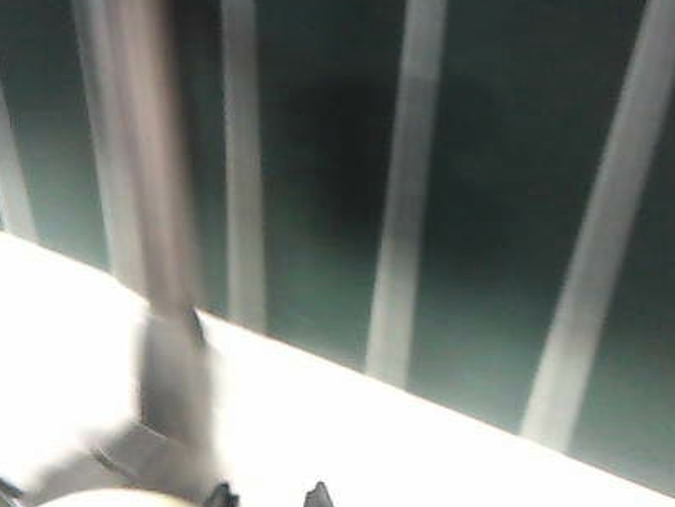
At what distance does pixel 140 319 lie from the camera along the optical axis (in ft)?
0.926

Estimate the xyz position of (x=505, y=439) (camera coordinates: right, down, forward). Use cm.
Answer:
(7.5, 8.3, 34.2)

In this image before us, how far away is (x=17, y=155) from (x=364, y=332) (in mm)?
207

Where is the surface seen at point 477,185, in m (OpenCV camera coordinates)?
(0.053, -0.025, 0.283)

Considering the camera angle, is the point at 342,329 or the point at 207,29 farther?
the point at 342,329

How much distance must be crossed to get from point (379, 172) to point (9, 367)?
0.266 metres

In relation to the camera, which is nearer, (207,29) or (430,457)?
(207,29)

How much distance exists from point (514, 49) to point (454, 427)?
17.9 centimetres

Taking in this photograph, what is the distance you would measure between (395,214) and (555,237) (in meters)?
0.065

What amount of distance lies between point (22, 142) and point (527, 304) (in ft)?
0.877

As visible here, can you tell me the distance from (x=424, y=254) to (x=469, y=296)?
0.082 ft

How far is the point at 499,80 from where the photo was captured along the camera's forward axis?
0.258 m

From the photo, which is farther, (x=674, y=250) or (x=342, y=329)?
(x=342, y=329)

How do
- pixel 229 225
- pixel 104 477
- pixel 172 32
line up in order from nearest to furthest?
pixel 172 32 < pixel 104 477 < pixel 229 225

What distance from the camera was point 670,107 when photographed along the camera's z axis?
0.777 ft

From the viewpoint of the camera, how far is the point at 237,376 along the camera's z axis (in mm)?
383

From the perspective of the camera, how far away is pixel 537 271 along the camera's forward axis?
0.289m

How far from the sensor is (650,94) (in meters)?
0.237

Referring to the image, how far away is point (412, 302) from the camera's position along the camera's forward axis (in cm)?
32.8

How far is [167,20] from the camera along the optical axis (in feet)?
0.710

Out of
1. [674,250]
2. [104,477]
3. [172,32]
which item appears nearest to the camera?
[172,32]

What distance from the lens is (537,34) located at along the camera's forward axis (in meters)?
0.243

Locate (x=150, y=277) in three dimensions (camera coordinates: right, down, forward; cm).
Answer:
(-6.6, 0.8, 27.1)
